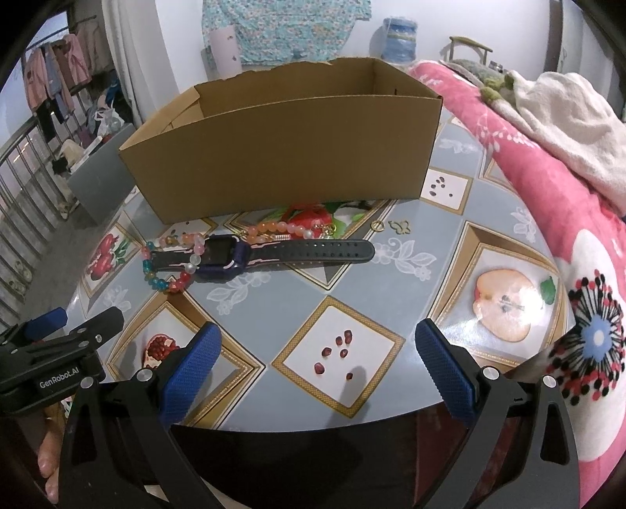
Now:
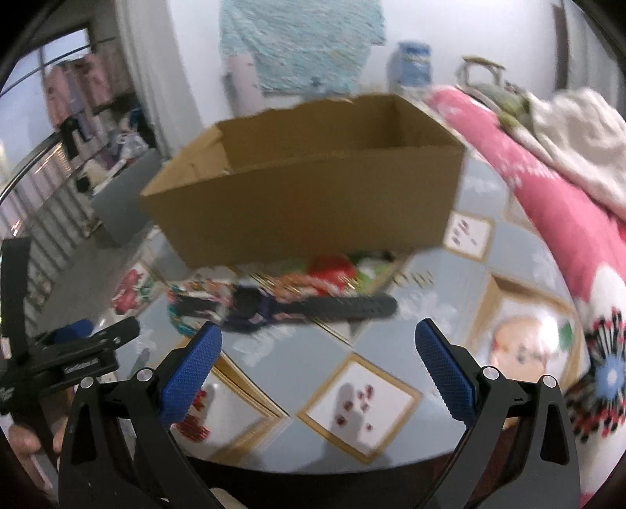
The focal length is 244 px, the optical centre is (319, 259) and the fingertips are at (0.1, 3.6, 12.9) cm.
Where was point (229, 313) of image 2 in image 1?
[203, 262]
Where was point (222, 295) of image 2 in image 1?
[195, 244]
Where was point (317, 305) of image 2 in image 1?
[293, 250]
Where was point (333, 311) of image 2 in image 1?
[309, 256]
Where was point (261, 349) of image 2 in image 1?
[235, 296]
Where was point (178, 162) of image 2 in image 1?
[156, 119]
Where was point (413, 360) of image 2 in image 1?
[393, 305]
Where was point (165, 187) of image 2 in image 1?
[143, 139]
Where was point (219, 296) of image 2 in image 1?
[193, 247]
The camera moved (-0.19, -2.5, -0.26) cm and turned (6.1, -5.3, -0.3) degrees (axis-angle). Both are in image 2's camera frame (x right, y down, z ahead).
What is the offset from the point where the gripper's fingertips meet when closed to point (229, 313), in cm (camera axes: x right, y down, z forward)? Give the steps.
In image 1: (203, 262)
Lens distortion: too large to triangulate
Depth: about 20.3 cm
Right of the camera: about -8.0 cm
Down from the camera: about 4.8 cm
Offset = (right, down, depth) - fingertips = (-8.0, 4.8, 20.3) - (0.1, 3.6, 12.9) = (-8.1, 1.2, 7.4) cm
Between the fingers? no
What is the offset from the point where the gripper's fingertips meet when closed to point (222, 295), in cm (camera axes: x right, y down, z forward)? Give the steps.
In image 1: (195, 244)
Lens distortion: too large to triangulate
Depth: about 22.5 cm
Right of the camera: about -9.6 cm
Down from the camera: about 3.4 cm
Offset = (right, down, depth) - fingertips = (-9.6, 3.4, 22.5) - (0.1, 3.6, 12.9) = (-9.7, -0.2, 9.6) cm
Between the fingers? no
